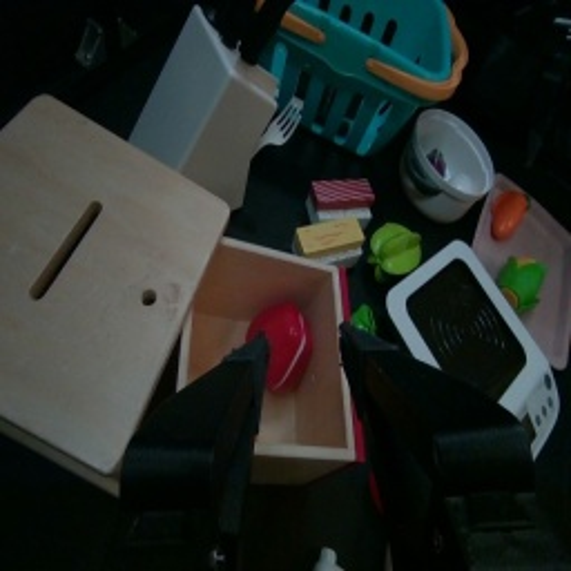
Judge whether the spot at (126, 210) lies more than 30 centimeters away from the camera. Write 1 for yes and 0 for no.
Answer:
0
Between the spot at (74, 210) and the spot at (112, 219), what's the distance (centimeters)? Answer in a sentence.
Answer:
The Euclidean distance from the spot at (74, 210) to the spot at (112, 219) measures 2.0 centimeters.
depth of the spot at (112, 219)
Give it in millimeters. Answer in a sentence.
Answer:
In this image, the depth of the spot at (112, 219) is roughly 205 millimeters.
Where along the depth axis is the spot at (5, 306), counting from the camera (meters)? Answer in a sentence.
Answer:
The depth of the spot at (5, 306) is 0.172 meters.
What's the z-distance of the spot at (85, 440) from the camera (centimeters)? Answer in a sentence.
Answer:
The spot at (85, 440) has a depth from the camera of 16.0 centimeters.
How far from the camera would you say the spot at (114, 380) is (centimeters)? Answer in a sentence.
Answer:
The camera is separated from the spot at (114, 380) by 17.3 centimeters.
